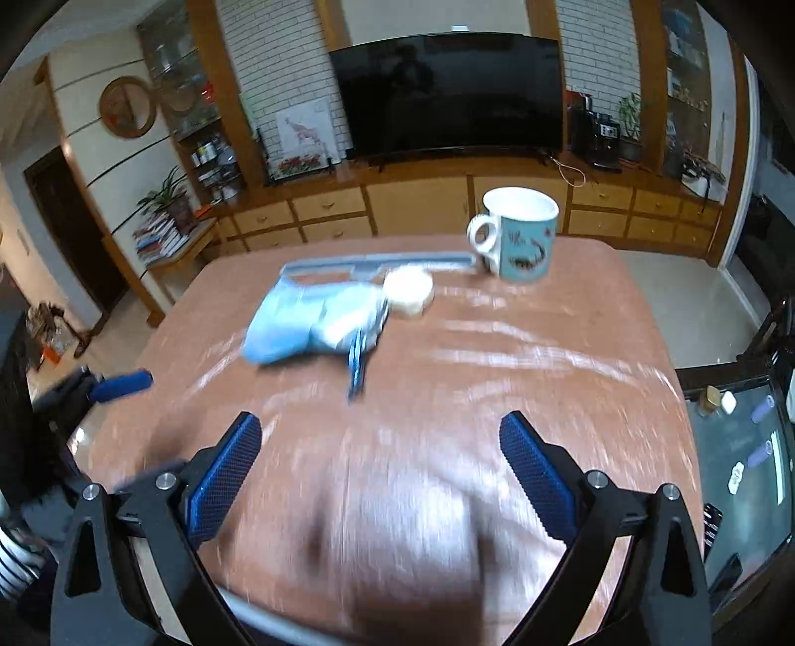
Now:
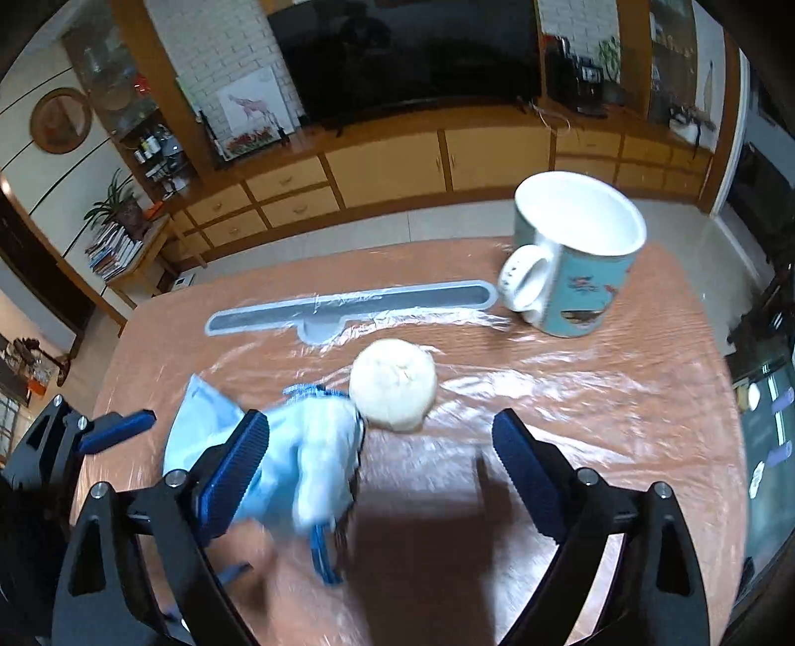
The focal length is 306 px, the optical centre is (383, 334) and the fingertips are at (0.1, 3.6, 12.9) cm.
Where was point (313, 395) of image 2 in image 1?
[361, 287]
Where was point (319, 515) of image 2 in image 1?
[361, 324]
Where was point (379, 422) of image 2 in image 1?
[398, 305]
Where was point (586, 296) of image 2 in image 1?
[520, 247]
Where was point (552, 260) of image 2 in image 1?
[497, 226]
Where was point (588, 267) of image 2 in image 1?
[517, 227]
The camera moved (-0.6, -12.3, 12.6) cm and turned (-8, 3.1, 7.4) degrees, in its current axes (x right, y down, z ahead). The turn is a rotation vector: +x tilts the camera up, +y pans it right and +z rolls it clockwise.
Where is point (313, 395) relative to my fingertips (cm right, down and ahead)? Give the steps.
In image 1: (361, 287)
Lens distortion: small
Corrected for the turn = (361, 287) rotated by (8, -3.1, -7.4) degrees = (334, 246)
Shift in y = 246 - 395 = -149 px
Pixels from centre = 246 - 334 = -88 px
Depth = (focal length · move down - pixels from centre · move ahead) / shift = (306 · (-12.3) - (-88) · 12.6) / (-149) = (-3763.8 - (-1108.8)) / (-149) = -2655 / (-149) = 17.8 cm
Right of the camera = (x - centre x) · depth / focal length = (313 - 383) · 17.8 / 306 = -4.1 cm
Down from the camera = (y - centre y) · depth / focal length = (395 - 334) · 17.8 / 306 = 3.5 cm
From the fingertips = (right, down, depth) - fingertips = (-4.1, 3.5, 17.8) - (0.1, 3.6, 12.9) = (-4.2, -0.1, 4.9) cm
Would the fingertips close on that exact spot? no
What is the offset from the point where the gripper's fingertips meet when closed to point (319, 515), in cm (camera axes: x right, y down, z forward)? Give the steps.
In image 1: (361, 324)
Lens distortion: too large to triangulate
Depth ≈ 12.1 cm
Right of the camera ≈ -3.0 cm
Down from the camera ≈ 8.3 cm
From the fingertips = (right, down, depth) - fingertips = (-3.0, 8.3, 12.1) - (0.1, 3.6, 12.9) = (-3.1, 4.7, -0.8) cm
Would the fingertips close on that exact spot? no
